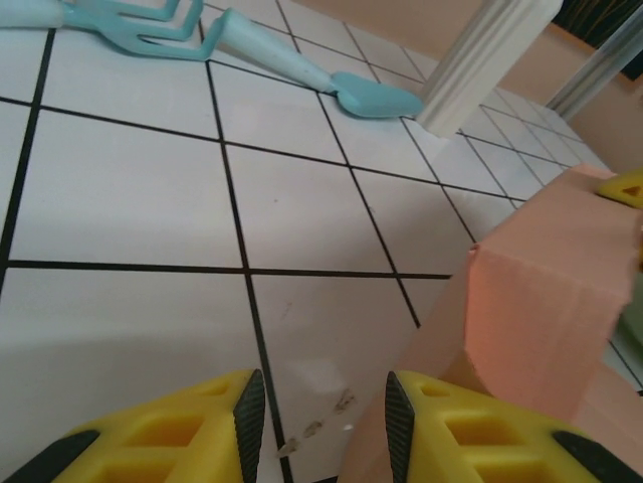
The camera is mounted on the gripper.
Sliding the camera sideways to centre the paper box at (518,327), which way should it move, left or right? Right.
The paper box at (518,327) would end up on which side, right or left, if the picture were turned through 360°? Right.
